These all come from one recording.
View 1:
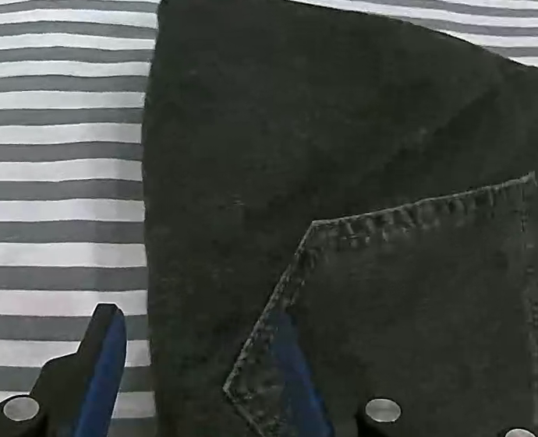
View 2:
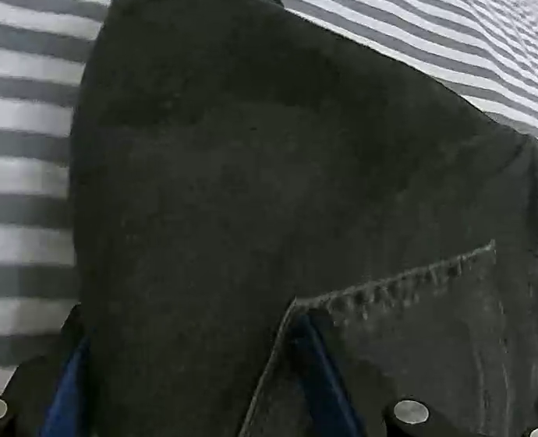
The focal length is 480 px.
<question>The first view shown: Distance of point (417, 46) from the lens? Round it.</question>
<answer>19 centimetres</answer>
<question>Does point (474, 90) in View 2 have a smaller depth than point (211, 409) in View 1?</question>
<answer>no</answer>
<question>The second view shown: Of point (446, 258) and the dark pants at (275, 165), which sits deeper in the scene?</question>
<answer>point (446, 258)</answer>
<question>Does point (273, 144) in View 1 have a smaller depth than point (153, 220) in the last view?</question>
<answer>no</answer>
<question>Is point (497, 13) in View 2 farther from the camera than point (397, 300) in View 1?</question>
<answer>yes</answer>
